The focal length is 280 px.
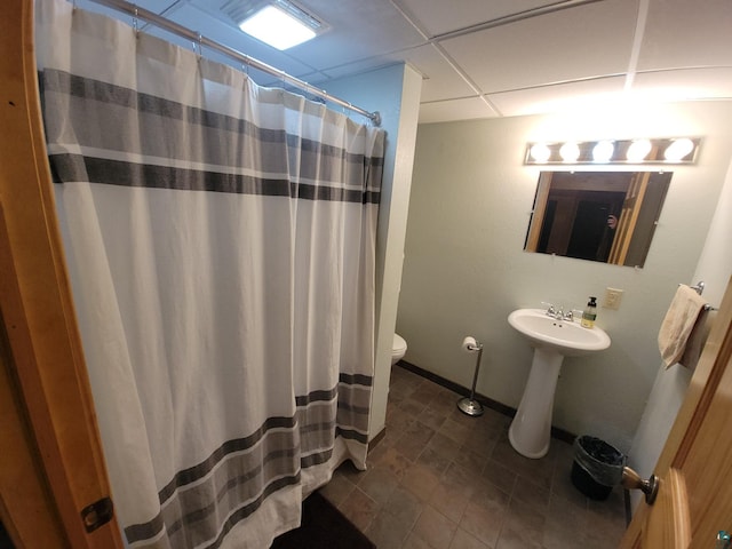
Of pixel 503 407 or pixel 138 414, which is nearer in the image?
pixel 138 414

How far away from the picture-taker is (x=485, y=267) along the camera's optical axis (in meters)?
2.09

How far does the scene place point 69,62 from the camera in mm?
608

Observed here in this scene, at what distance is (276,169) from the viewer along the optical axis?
99 cm

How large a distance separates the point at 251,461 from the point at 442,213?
6.52 feet

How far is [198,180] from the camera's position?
84 centimetres

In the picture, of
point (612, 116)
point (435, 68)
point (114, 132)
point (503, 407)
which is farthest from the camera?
point (503, 407)

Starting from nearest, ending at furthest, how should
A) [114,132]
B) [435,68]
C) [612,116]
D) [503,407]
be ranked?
[114,132] → [435,68] → [612,116] → [503,407]

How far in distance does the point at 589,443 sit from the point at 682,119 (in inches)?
72.6

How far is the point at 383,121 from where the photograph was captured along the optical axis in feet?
4.46

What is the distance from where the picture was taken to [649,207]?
1.54 metres

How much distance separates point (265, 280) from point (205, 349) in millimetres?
308

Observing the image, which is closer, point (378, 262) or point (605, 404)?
point (378, 262)

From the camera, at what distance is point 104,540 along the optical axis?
463 mm

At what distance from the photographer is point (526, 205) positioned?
1888mm

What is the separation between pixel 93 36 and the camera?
24.8 inches

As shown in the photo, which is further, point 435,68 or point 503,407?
point 503,407

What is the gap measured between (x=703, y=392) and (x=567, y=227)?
141 centimetres

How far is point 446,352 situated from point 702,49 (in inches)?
82.1

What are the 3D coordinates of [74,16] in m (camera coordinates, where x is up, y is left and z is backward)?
(0.57, 0.64, -0.61)

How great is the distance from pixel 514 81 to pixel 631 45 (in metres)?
0.45

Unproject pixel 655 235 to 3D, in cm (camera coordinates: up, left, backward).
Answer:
(22, -160, -154)

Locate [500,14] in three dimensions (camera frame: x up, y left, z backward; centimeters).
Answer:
(85, -44, -91)
